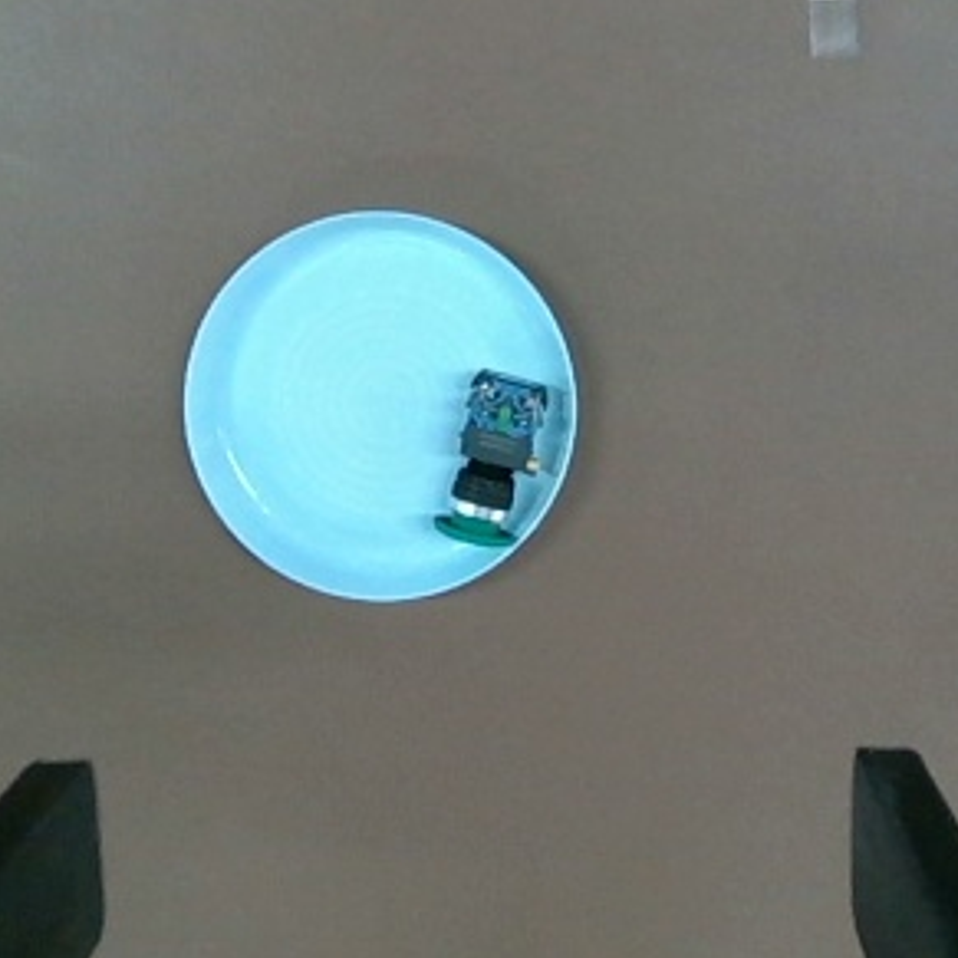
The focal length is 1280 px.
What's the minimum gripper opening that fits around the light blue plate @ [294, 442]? That'd be about 18.5 cm.
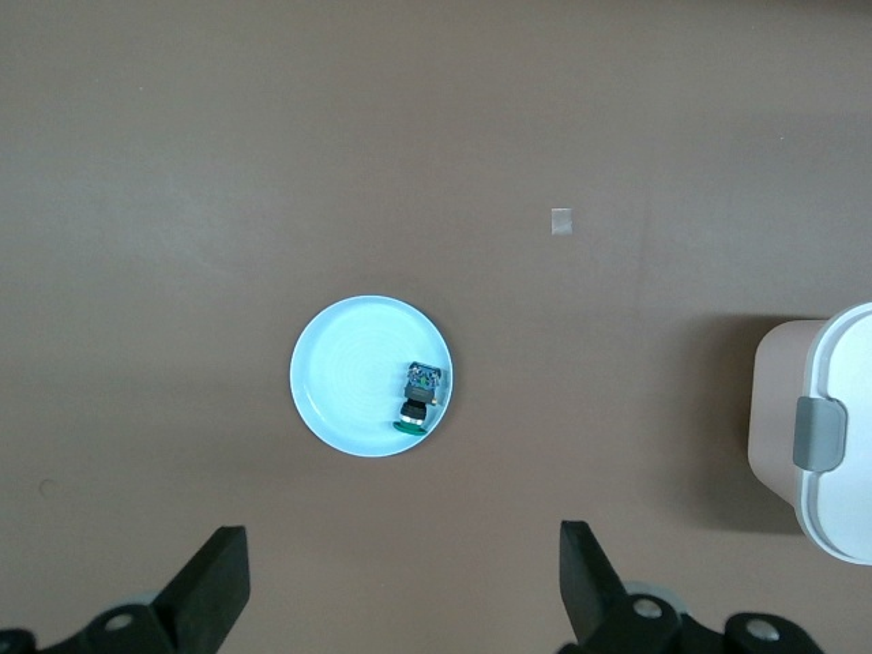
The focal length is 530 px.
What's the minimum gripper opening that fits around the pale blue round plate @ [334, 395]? That'd be about 18.6 cm.
